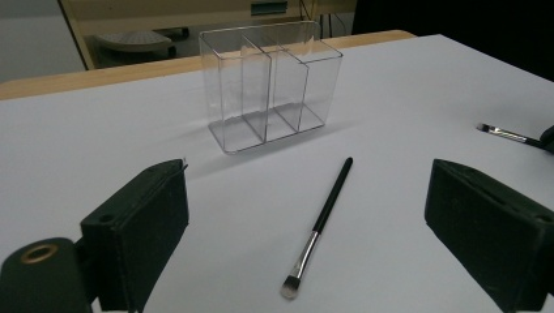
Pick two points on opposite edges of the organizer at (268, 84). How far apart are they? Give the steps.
Actual size ≈ 11.5 cm
Opposite edges: (268, 25), (280, 139)
Apparent size = √((280 − 268)² + (139 − 25)²) = 115 px
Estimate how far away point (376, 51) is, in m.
0.528
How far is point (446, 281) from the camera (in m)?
0.205
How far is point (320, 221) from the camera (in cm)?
22.9
